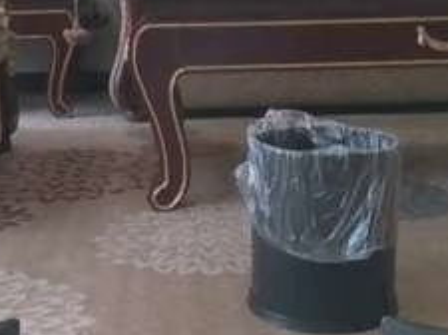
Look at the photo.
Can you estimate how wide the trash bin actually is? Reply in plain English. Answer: Around 19.8cm across.
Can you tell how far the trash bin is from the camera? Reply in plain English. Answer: About 105.9cm.
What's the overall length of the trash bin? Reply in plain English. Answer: Somewhere around 32.6cm.
